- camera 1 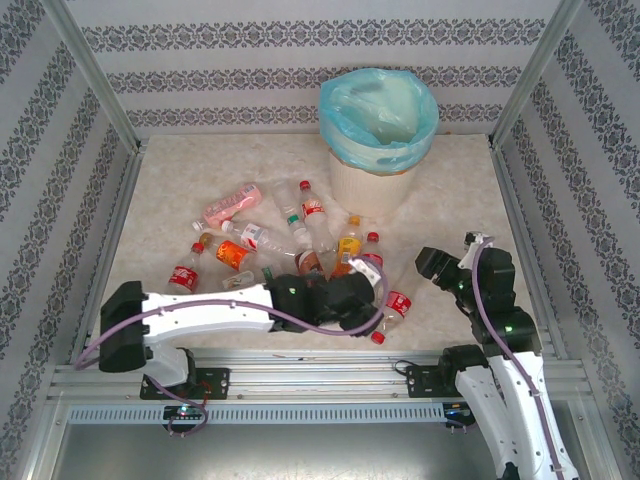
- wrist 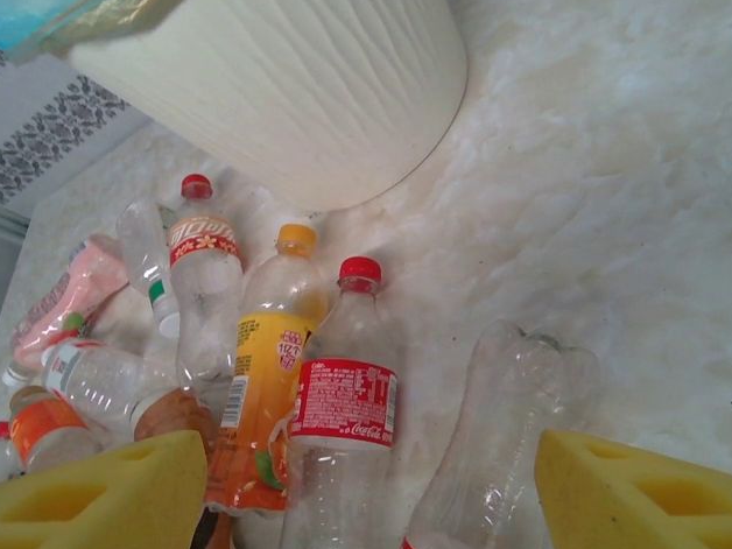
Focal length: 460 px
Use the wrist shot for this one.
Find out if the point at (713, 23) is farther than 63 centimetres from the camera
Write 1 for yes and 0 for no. 0
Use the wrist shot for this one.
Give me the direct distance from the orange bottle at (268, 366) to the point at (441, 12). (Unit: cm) 27.3 centimetres
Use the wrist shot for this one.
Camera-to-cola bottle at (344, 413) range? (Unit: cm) 26.0 centimetres
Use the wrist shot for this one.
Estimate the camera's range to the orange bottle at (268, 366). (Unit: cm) 30.1 centimetres
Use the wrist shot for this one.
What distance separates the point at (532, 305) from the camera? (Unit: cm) 27.8 centimetres
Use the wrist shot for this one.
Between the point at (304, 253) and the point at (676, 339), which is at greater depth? the point at (304, 253)
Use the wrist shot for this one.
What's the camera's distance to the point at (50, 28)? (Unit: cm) 22.0 centimetres
